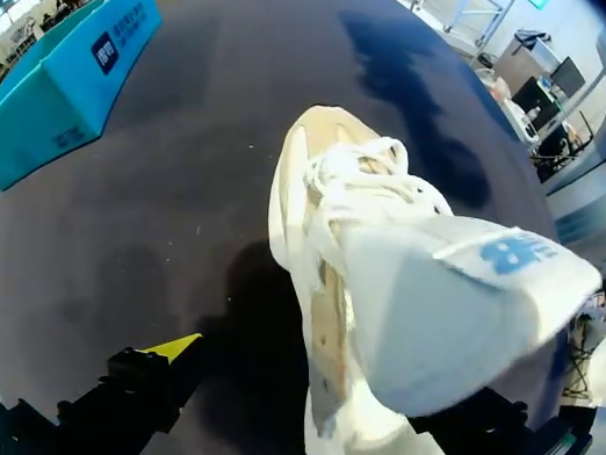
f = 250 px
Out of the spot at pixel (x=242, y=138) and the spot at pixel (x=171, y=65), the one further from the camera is the spot at pixel (x=171, y=65).
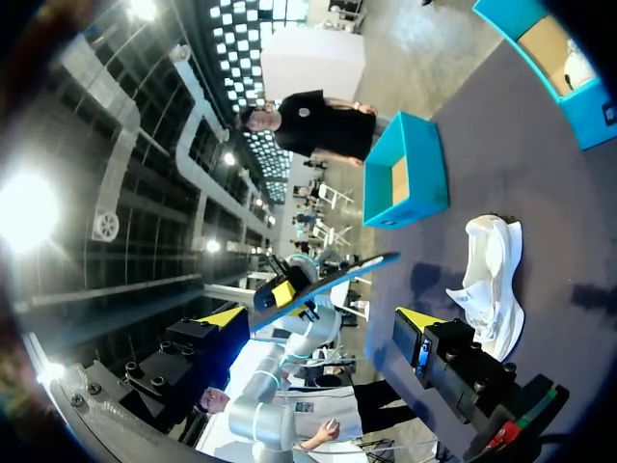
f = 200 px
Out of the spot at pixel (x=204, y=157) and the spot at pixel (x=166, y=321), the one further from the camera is the spot at pixel (x=204, y=157).
